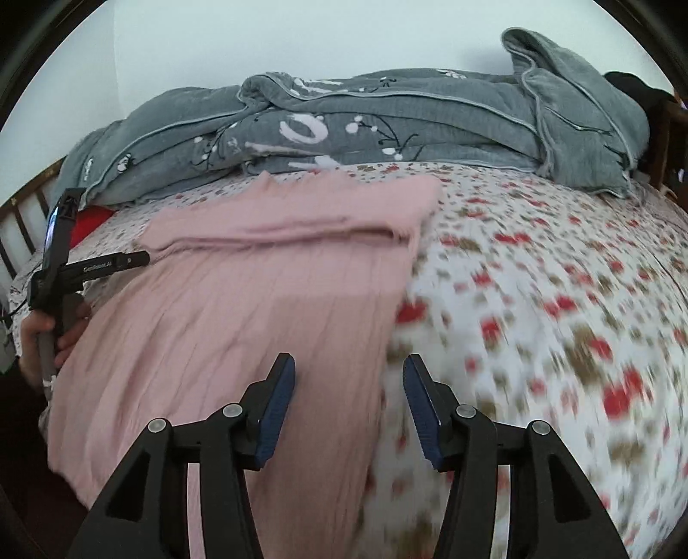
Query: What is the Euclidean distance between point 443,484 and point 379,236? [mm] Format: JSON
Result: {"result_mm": 178}
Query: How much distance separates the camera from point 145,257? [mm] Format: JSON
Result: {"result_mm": 242}
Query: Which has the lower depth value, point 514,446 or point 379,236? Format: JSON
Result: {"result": "point 514,446"}
